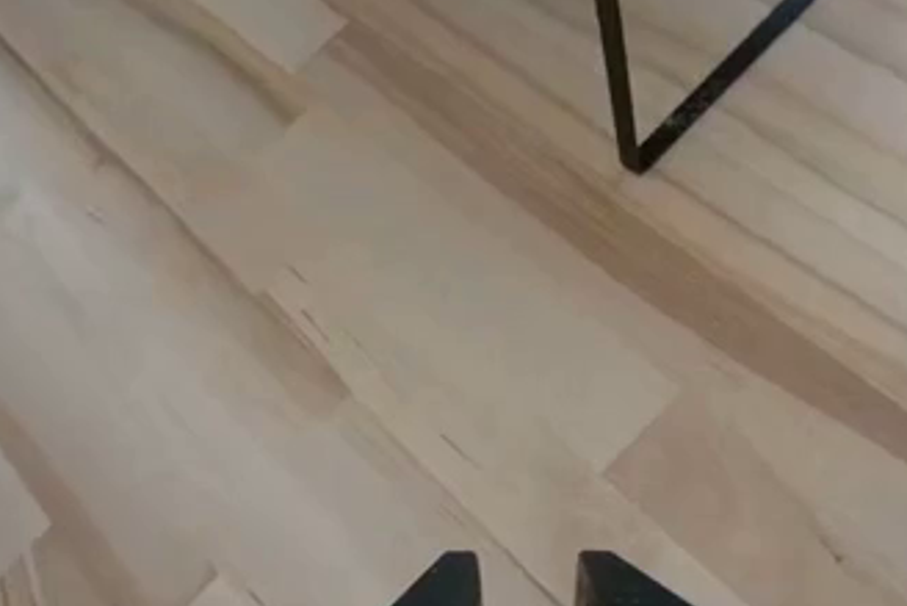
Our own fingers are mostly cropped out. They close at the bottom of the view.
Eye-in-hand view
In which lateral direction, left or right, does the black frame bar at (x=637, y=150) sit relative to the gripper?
Right, that's it.
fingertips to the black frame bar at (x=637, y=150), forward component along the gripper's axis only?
Around 0.314 m forward.
